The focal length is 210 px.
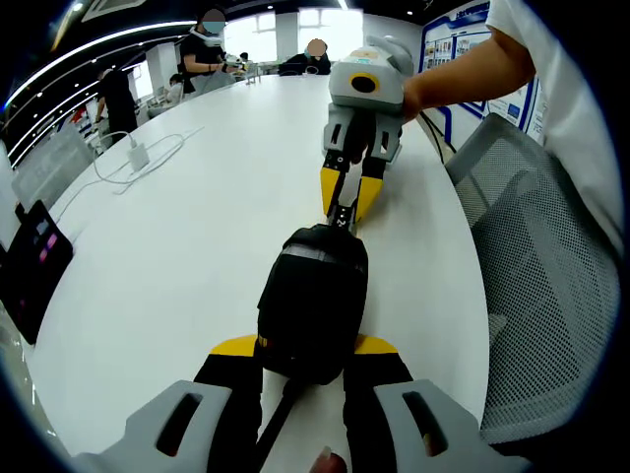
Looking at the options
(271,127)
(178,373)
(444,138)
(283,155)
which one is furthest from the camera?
(444,138)

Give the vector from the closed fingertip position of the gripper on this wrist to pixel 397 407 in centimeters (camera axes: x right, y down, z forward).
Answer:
(2.5, -0.5, -6.9)

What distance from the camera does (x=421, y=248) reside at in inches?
7.87

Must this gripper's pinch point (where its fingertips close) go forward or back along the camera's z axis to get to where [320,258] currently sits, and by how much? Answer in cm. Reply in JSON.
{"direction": "back", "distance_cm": 3.4}

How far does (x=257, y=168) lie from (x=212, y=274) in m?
0.18

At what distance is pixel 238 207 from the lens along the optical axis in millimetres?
240

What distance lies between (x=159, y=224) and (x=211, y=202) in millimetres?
78

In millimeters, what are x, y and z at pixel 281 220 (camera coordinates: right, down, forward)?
(-30, -22, 225)

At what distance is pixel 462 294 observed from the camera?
6.44 inches

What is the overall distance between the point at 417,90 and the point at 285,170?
22.6 cm

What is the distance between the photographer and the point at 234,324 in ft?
0.50

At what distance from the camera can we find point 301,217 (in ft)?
0.75

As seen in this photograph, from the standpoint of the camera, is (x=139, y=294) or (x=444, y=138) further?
(x=444, y=138)

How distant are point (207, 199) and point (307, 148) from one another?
0.19 m

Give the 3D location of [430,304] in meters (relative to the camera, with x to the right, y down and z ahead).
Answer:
(0.110, 0.058, 0.161)

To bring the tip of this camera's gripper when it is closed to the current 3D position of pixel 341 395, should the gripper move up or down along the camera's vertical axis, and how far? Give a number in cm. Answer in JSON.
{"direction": "down", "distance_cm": 5.1}

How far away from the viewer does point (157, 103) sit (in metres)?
2.03

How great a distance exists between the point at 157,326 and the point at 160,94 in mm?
3747

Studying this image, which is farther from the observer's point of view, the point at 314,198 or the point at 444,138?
the point at 444,138

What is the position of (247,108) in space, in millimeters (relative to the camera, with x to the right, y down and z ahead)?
(-196, -419, 552)

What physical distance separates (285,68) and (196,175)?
5.211ft

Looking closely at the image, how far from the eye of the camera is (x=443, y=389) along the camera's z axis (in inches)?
4.32

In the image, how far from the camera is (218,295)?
168 millimetres

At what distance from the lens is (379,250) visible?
199 mm

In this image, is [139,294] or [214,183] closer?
[139,294]

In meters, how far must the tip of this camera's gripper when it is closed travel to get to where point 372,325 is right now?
0.06

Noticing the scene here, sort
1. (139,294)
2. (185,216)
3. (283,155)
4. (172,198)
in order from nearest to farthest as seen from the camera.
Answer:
(139,294)
(185,216)
(172,198)
(283,155)
